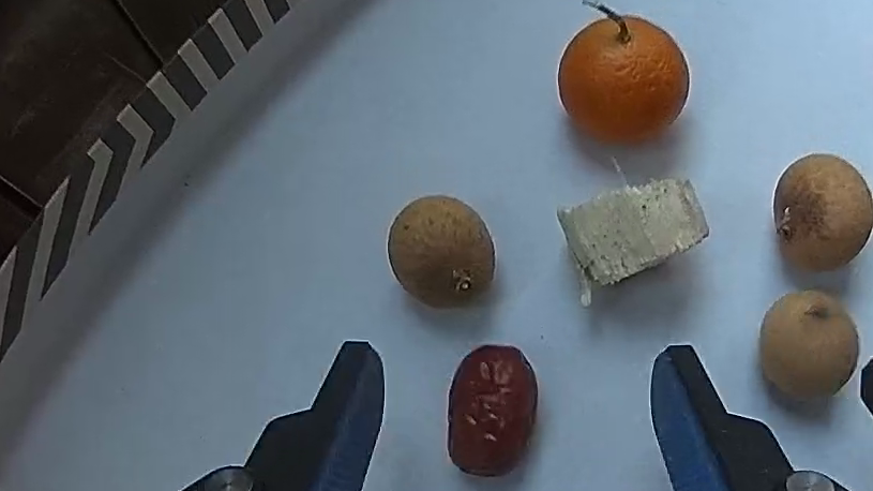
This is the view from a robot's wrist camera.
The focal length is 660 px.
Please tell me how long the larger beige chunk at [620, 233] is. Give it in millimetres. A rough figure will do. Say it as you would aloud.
Thirty millimetres
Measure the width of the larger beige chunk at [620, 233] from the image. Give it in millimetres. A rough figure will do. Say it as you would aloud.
Eighteen millimetres
